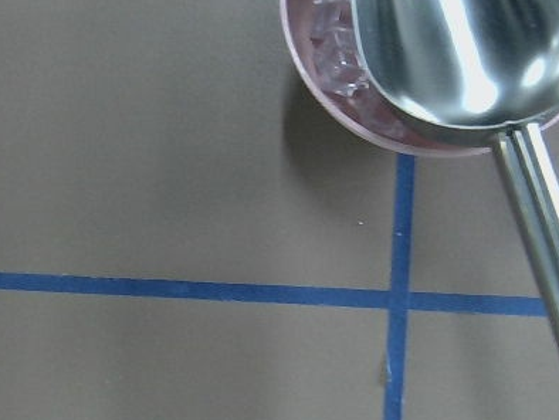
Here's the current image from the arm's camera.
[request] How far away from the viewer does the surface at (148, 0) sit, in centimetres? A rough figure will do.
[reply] About 38 cm.
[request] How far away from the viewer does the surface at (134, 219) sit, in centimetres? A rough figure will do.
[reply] About 36 cm.
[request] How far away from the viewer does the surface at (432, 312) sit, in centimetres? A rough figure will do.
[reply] About 35 cm.
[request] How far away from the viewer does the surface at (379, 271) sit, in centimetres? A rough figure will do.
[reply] About 35 cm.
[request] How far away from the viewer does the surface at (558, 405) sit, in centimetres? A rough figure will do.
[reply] About 34 cm.
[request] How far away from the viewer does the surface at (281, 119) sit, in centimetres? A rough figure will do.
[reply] About 37 cm.
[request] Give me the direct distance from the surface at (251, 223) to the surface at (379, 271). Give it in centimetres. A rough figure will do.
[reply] ~7 cm
